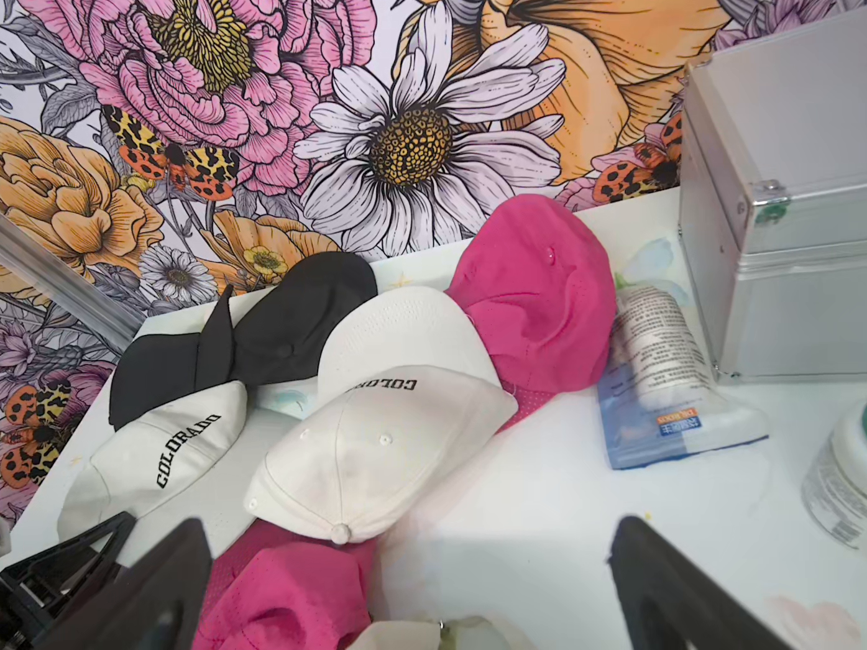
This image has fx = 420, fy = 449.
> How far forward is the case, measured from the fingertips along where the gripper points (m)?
0.133
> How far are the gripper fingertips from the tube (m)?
0.273
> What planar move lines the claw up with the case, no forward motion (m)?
right: 0.208, then up: 0.040
